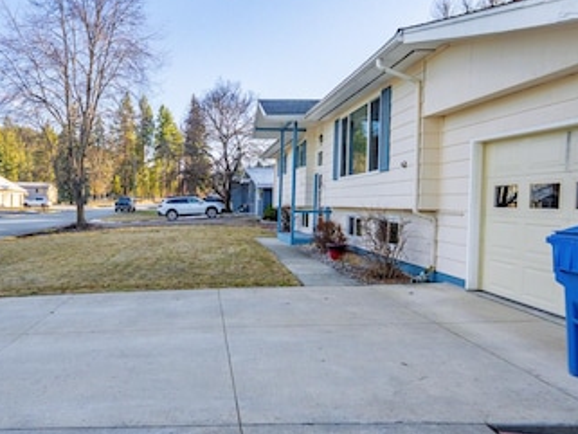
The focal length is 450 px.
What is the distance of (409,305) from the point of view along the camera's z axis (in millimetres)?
6535

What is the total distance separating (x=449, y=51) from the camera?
24.2ft

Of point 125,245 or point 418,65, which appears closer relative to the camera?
point 418,65

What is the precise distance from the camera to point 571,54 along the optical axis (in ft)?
18.1

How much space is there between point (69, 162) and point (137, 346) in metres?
17.6

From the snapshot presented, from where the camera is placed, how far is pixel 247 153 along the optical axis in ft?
128

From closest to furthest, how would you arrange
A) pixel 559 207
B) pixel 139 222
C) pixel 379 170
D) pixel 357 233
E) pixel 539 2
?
1. pixel 539 2
2. pixel 559 207
3. pixel 379 170
4. pixel 357 233
5. pixel 139 222

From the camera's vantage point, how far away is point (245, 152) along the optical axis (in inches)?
1538

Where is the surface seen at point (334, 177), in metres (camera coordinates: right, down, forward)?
(0.99, -1.06, 12.51)

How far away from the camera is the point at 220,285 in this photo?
7478 mm

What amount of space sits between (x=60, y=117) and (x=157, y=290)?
1501cm

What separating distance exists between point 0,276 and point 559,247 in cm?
866

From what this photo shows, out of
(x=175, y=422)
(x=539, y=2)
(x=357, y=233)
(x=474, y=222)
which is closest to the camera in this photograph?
(x=175, y=422)

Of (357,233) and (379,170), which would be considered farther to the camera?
(357,233)

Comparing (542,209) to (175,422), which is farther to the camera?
(542,209)

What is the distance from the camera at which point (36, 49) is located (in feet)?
56.5

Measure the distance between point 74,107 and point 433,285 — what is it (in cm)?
1687

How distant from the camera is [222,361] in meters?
4.14

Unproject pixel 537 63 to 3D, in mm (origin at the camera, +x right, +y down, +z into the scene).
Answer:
(2655, -1742, 5930)

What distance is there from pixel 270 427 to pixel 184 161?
41.7 metres

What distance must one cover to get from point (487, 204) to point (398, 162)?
1.87 m

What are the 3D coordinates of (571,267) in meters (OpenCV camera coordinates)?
(2.08, 0.39, 4.15)

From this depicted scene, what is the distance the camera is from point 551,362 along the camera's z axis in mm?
4619
